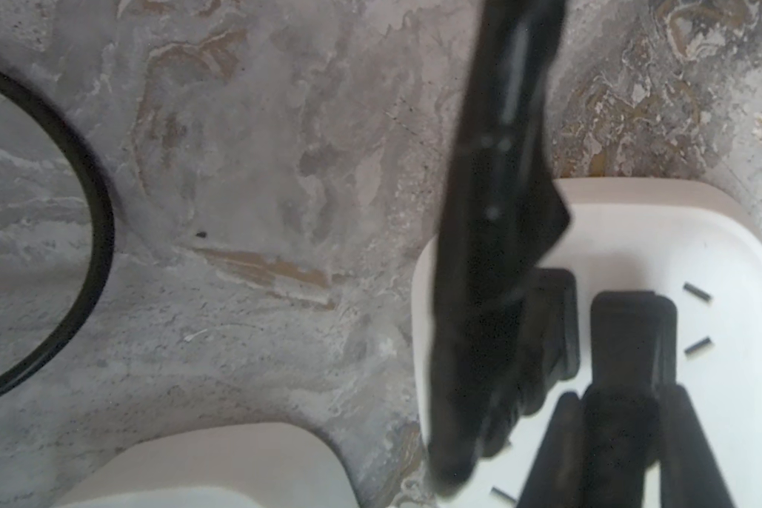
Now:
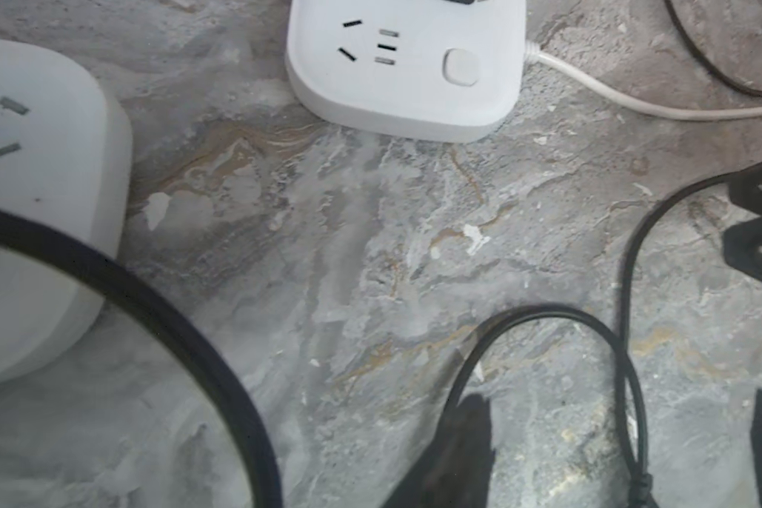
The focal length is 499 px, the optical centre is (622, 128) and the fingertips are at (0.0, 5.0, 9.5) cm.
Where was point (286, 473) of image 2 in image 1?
out of view
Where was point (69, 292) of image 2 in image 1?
out of view
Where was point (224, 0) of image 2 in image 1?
[354, 280]
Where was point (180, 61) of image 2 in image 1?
[348, 370]
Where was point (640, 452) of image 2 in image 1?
out of view
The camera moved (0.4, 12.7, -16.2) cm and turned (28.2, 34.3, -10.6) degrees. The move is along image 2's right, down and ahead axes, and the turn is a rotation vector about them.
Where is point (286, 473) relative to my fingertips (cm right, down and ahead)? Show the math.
In image 1: out of view, so can't triangulate
Depth ≈ 18.0 cm
Right of the camera ≈ -12.1 cm
Down from the camera ≈ 11.7 cm
Offset = (right, down, depth) − fingertips = (-12.1, 11.7, 18.0) − (0.0, 5.0, 9.5) = (-12.1, 6.7, 8.5) cm
Is that point where the fingertips would close? no
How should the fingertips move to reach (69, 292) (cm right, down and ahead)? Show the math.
In image 1: out of view, so can't triangulate
Depth ≈ 14.7 cm
Right of the camera ≈ -16.4 cm
Down from the camera ≈ 4.5 cm
Offset = (right, down, depth) − fingertips = (-16.4, 4.5, 14.7) − (0.0, 5.0, 9.5) = (-16.4, -0.5, 5.2) cm
Is that point where the fingertips would close? no
